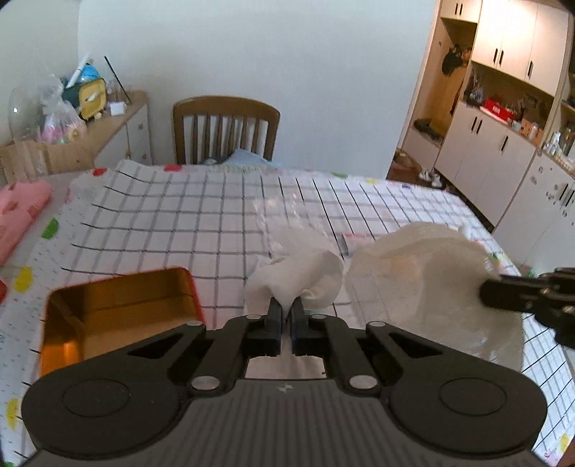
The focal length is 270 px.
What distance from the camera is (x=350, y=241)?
1.457 ft

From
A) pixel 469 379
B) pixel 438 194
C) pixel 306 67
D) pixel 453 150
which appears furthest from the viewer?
pixel 453 150

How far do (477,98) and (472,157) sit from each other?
0.62m

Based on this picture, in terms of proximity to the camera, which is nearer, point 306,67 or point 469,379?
point 469,379

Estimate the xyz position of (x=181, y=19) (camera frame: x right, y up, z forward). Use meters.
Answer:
(-0.419, 0.888, 0.752)

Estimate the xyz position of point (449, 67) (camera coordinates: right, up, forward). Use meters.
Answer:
(1.897, 1.982, 2.186)

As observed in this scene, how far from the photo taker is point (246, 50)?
0.91m

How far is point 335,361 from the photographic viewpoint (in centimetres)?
7.3

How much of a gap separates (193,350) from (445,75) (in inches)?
137.50

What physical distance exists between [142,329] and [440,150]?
2921 mm

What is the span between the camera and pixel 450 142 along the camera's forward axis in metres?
2.19

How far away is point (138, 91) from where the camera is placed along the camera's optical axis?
904 millimetres

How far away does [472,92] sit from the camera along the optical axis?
1848 mm

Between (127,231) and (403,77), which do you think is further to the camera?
(403,77)

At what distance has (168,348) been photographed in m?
0.08

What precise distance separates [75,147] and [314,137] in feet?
3.46

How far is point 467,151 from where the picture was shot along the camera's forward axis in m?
1.99

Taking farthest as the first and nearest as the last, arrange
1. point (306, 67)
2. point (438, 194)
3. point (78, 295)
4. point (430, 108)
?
point (430, 108) > point (306, 67) > point (438, 194) > point (78, 295)

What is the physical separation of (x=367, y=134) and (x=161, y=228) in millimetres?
1206

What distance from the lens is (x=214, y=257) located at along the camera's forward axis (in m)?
0.38

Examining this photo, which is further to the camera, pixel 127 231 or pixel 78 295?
pixel 127 231

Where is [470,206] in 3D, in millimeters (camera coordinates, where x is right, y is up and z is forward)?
(1765, 312, 2114)

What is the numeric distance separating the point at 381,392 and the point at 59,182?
2.313 feet
